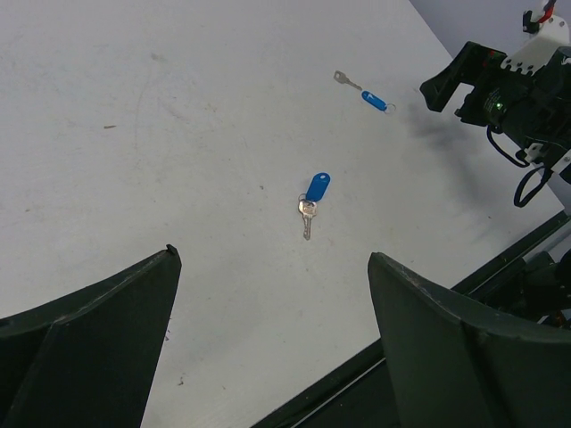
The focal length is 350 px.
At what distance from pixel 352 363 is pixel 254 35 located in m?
0.49

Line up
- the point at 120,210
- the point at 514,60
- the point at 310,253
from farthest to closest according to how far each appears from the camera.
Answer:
the point at 514,60 → the point at 310,253 → the point at 120,210

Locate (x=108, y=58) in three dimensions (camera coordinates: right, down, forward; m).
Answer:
(-0.216, -0.197, 0.427)

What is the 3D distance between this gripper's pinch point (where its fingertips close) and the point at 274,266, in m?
0.25

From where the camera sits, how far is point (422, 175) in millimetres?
550

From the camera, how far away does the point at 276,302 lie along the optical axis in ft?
1.24

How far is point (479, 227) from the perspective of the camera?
550 mm

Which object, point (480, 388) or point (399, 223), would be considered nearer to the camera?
point (480, 388)

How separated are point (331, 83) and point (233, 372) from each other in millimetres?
446

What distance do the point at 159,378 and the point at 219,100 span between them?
33.6 centimetres

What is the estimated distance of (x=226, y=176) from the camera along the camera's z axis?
1.372 ft

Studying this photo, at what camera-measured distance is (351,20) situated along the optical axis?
65.8cm

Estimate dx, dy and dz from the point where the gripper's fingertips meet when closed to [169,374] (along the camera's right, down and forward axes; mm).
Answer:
(-98, 124, 165)

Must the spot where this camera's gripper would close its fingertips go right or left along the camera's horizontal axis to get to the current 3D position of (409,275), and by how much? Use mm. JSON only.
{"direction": "right", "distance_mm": 45}

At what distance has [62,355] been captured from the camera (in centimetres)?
7.3

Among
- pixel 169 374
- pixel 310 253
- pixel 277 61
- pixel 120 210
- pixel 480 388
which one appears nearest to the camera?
pixel 480 388

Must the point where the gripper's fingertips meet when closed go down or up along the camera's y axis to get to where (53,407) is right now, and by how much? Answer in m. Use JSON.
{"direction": "down", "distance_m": 0.022}

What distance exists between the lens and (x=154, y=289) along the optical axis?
0.12 metres

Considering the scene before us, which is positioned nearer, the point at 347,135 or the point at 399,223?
the point at 399,223

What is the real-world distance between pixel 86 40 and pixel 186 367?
403 mm

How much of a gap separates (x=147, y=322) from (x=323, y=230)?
335mm

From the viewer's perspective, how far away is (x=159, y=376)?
0.31 metres

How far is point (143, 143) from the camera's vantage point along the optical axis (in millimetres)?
397

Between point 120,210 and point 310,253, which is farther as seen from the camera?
point 310,253

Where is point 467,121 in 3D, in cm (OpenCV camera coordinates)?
(27.3, -14.3, 51.7)

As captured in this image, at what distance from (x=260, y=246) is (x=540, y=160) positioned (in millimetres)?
367

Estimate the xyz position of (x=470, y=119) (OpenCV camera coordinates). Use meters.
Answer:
(0.275, -0.145, 0.511)
